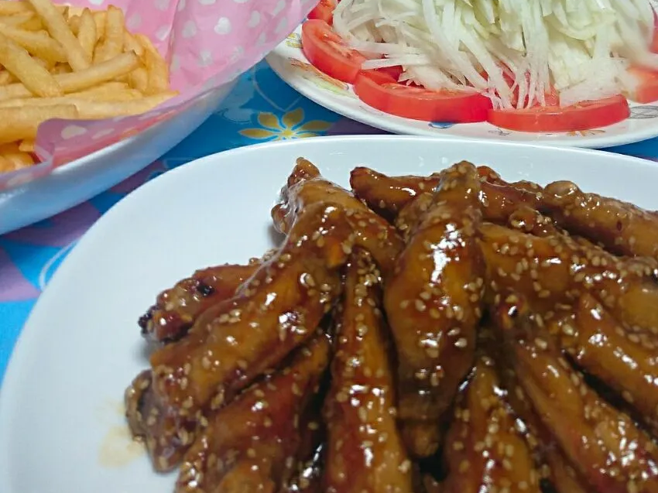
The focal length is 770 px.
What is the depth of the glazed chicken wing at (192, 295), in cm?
25.4
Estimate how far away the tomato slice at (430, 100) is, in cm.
35.6
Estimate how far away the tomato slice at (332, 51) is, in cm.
38.1
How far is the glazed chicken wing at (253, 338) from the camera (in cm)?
23.1
